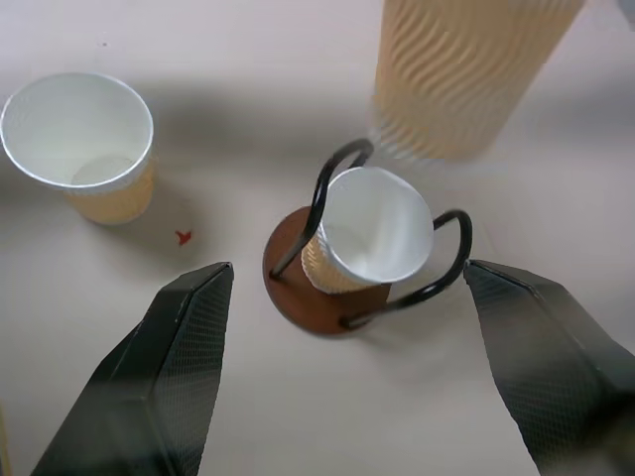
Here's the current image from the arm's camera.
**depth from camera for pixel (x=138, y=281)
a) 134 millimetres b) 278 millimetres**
b

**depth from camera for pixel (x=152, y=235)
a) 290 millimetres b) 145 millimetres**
a

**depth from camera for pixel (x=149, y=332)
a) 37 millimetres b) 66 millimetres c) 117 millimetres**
b

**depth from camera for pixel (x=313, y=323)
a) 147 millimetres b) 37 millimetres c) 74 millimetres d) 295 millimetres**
d

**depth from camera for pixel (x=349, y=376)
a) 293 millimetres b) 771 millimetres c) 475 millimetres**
a

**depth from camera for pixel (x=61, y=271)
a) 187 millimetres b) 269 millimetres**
b

